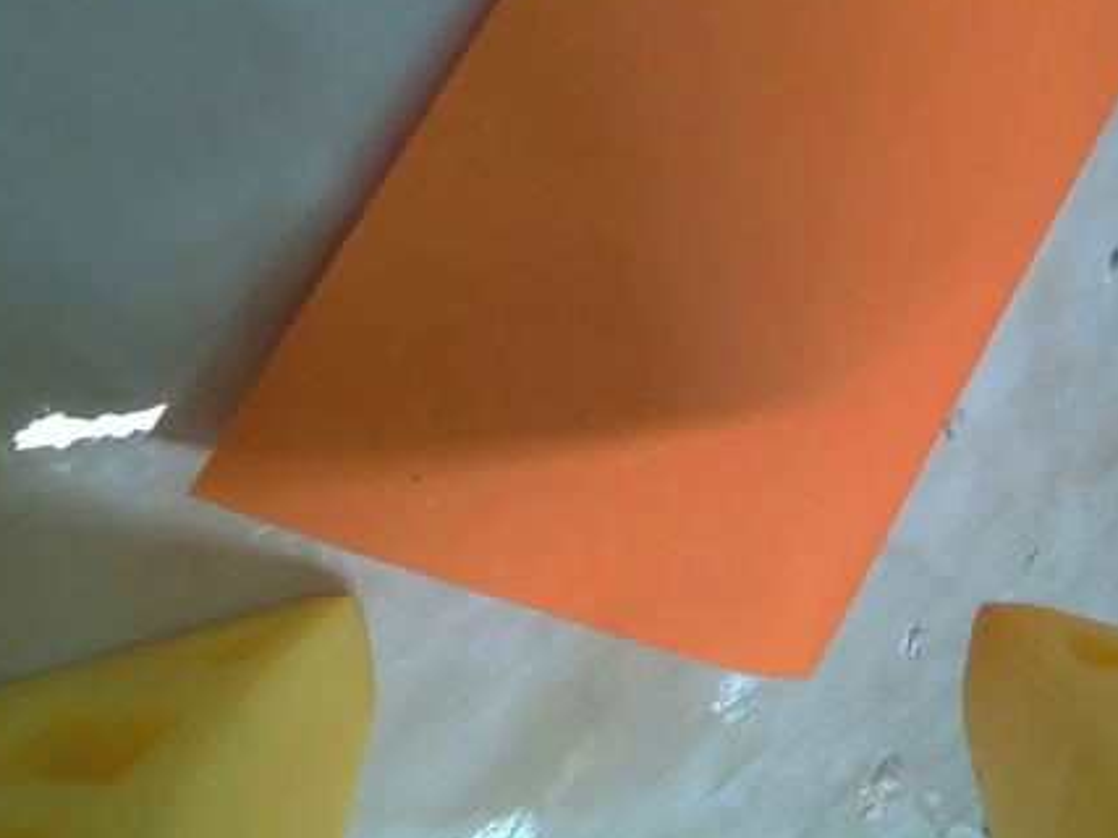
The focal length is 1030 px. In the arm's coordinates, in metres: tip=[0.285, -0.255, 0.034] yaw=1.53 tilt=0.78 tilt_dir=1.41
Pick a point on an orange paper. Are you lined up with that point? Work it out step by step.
Orange paper: pixel (629, 360)
Where the gripper would land if lowered vertically: (540, 537)
Offset right in the image ≈ 0.012 m
Offset up in the image ≈ 0.017 m
Image right, in the arm's axes = (cos(yaw), sin(yaw)) = (cos(1.53), sin(1.53)) = (0.041, 0.999)
Image up, in the arm's axes = (-sin(yaw), cos(yaw)) = (-0.999, 0.041)
Move = offset right · image right + offset up · image up = 0.012 · (0.041, 0.999) + 0.017 · (-0.999, 0.041) = (-0.016, 0.013) m
Target = tip + move = (0.285, -0.255) + (-0.016, 0.013) = (0.269, -0.242) m
Distance to move = √((-0.016)² + 0.013²) = 0.021 m
Lined up (within 0.02 m)? 0.021 ≥ 0.02, so no
